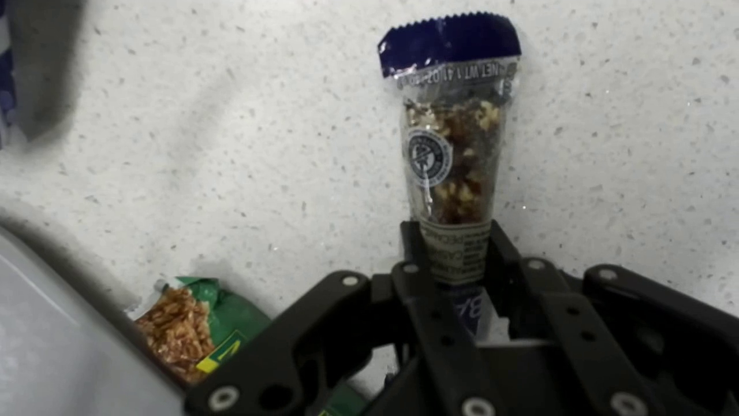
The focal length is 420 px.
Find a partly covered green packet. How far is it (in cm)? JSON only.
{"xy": [199, 333], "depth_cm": 17.4}
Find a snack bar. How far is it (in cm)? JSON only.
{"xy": [454, 162], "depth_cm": 13.6}
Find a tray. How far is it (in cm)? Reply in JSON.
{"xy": [60, 341], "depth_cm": 21.0}
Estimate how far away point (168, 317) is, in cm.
17.9
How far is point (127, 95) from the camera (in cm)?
16.3
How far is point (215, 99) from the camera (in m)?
0.16
